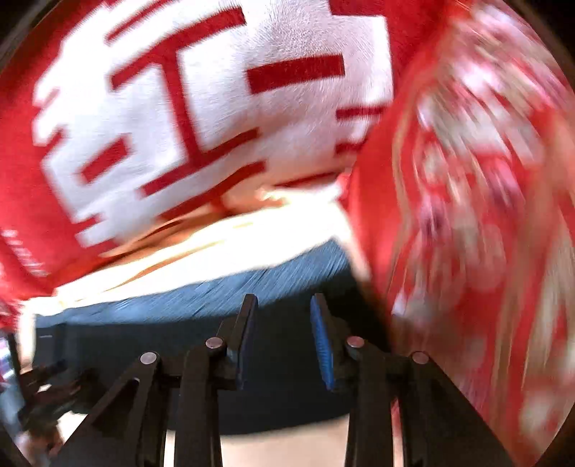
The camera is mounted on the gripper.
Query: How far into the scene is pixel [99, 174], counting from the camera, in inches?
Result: 5.3
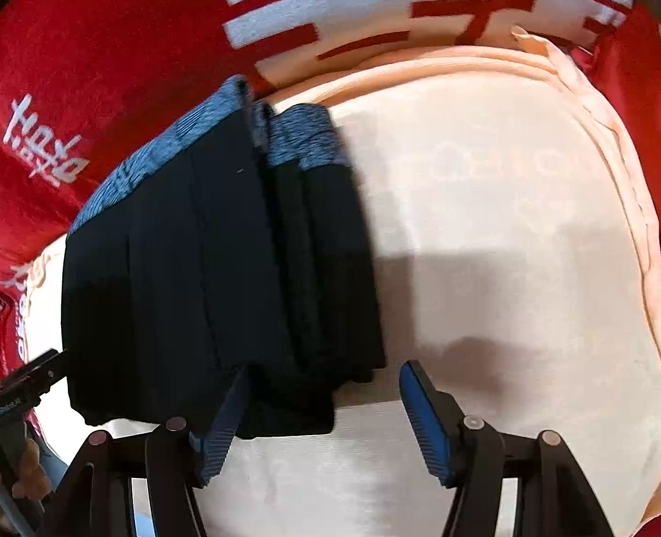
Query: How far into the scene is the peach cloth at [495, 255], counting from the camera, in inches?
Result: 5.2
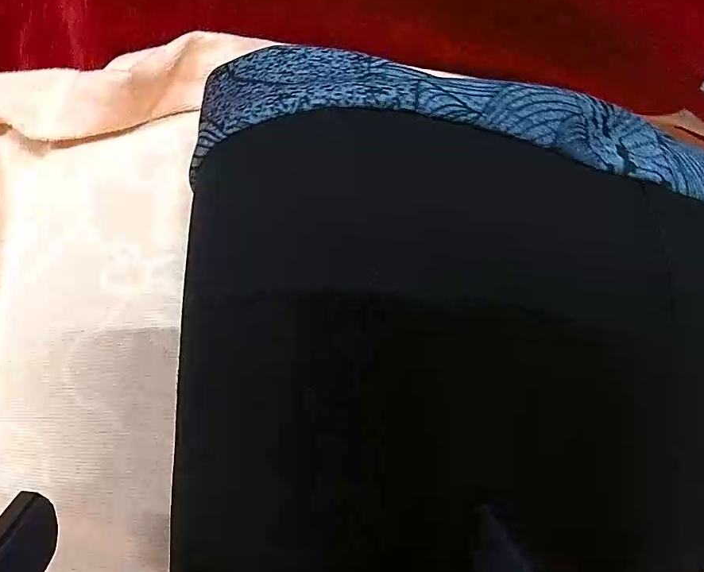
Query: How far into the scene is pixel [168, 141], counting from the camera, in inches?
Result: 8.0
